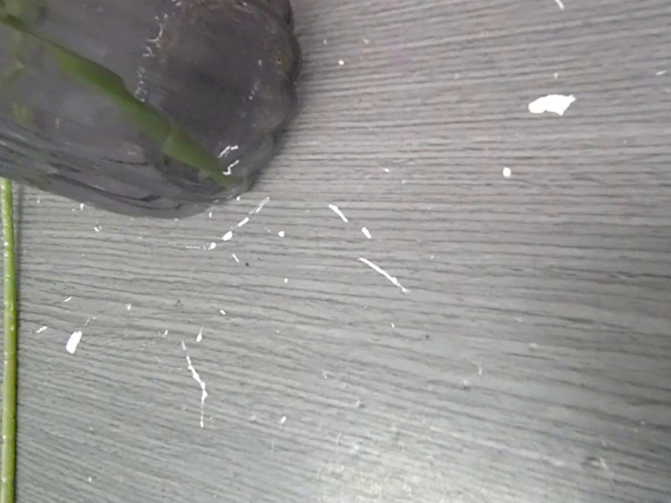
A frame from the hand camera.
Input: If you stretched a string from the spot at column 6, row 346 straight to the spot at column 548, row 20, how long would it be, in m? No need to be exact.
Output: Just about 0.29 m.
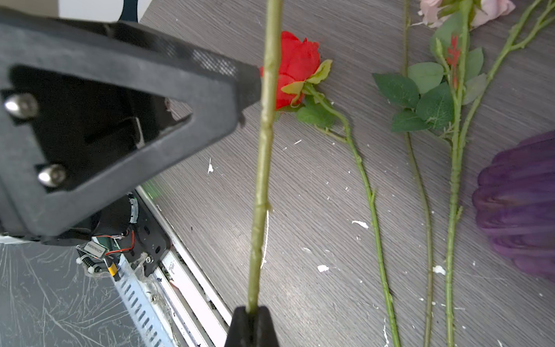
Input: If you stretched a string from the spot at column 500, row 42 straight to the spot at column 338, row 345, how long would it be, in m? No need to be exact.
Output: Just about 0.32 m.
